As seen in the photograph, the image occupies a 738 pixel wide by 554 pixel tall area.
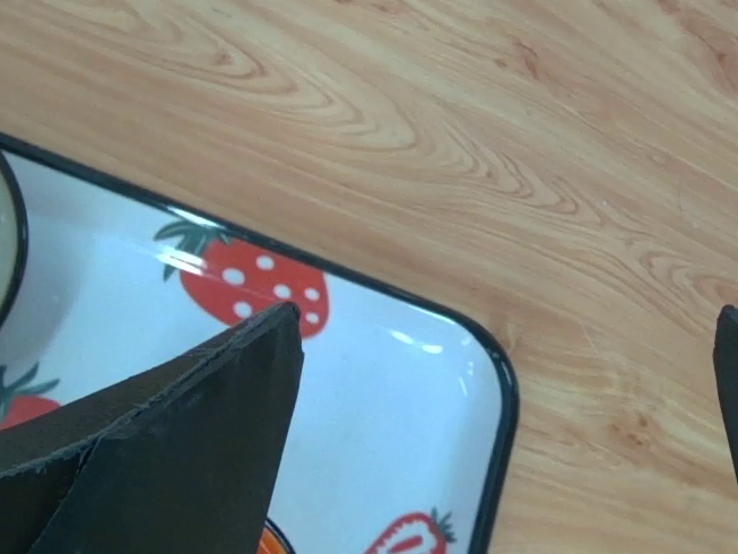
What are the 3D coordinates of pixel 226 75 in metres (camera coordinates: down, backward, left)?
(-0.100, -0.377, 0.069)

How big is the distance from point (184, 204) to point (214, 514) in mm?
246

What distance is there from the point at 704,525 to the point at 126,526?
369mm

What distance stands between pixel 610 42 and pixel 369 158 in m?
0.19

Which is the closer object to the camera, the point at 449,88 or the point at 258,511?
the point at 258,511

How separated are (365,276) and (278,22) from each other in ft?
0.48

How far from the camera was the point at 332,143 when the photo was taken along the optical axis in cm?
38.2

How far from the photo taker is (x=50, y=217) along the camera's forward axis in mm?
334

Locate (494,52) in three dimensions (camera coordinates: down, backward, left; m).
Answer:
(-0.133, -0.424, -0.074)

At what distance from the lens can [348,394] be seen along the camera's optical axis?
0.34 metres

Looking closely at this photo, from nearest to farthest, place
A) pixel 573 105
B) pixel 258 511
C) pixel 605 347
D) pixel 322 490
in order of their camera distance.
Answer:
pixel 258 511 < pixel 322 490 < pixel 605 347 < pixel 573 105

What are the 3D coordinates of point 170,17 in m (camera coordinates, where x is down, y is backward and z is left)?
(-0.128, -0.378, 0.096)

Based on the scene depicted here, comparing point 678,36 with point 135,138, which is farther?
point 678,36

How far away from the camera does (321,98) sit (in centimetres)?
38.7

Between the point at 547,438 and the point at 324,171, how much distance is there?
0.18 meters

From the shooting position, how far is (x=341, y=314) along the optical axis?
353mm

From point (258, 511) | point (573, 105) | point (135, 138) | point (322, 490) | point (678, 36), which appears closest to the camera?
point (258, 511)

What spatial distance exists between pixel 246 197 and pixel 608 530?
24.4 cm

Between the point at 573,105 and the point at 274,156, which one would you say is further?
the point at 573,105

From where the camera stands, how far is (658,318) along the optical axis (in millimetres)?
404

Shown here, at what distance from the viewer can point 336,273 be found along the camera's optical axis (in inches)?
13.74

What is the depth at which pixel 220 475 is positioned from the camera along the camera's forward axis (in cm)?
11.6

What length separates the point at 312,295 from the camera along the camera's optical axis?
1.148 feet
